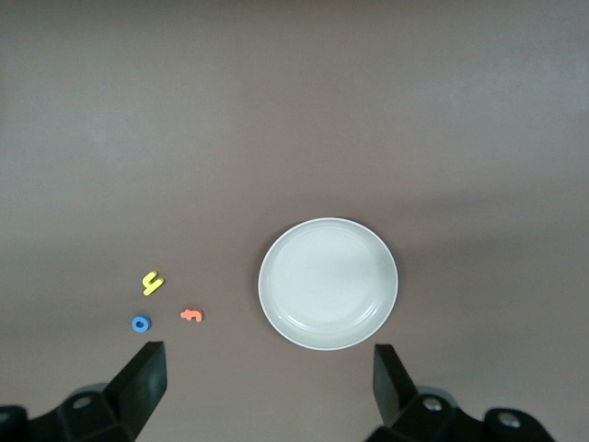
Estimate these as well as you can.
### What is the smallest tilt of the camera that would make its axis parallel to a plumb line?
roughly 10°

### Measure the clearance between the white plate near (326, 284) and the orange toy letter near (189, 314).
roughly 9 centimetres

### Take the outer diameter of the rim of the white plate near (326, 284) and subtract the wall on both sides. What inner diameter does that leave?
roughly 19 centimetres

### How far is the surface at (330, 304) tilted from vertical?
roughly 89°

